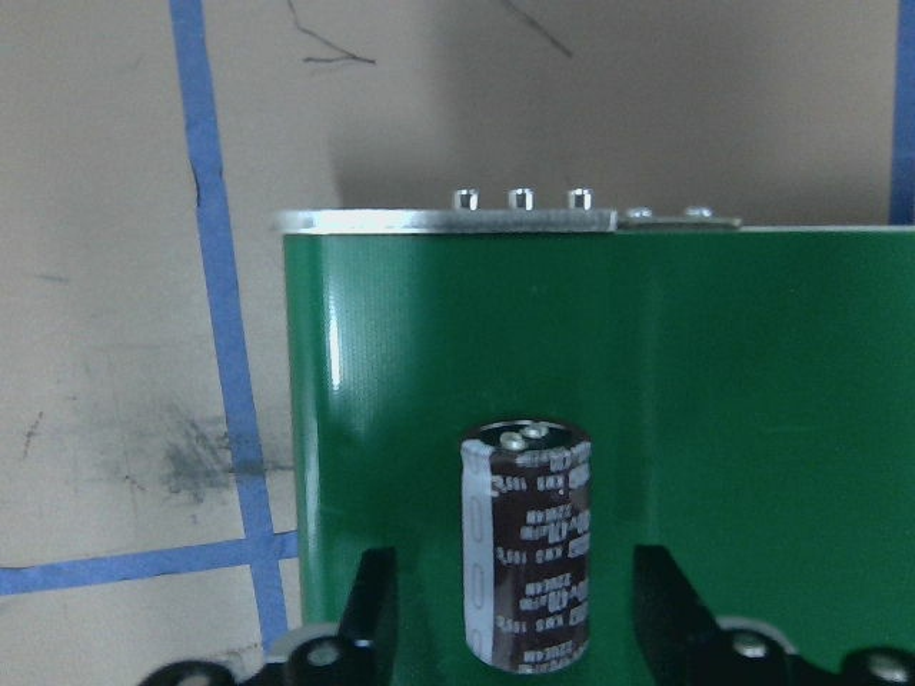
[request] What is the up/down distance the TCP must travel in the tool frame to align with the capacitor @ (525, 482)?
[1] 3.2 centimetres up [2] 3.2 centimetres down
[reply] 1
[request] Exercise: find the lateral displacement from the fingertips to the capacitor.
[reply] 0.1 centimetres right
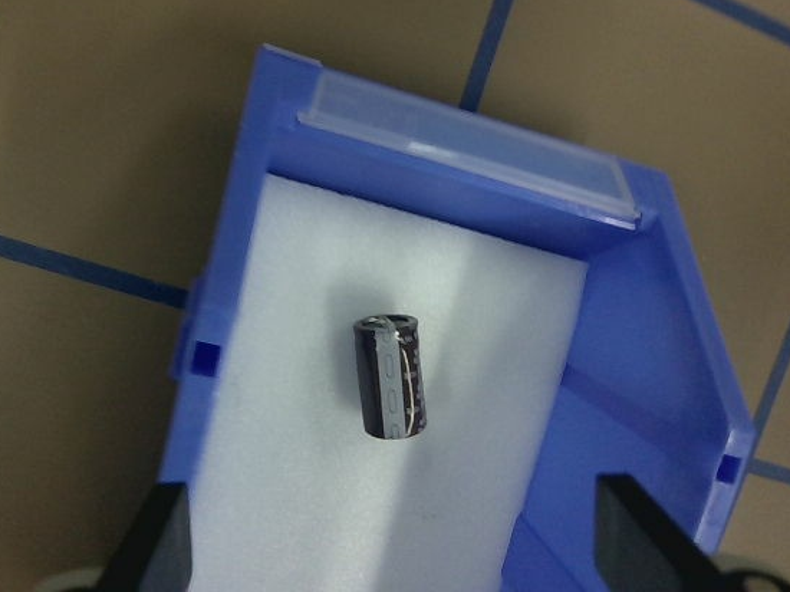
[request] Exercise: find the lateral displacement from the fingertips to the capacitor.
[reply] 1.1 centimetres right
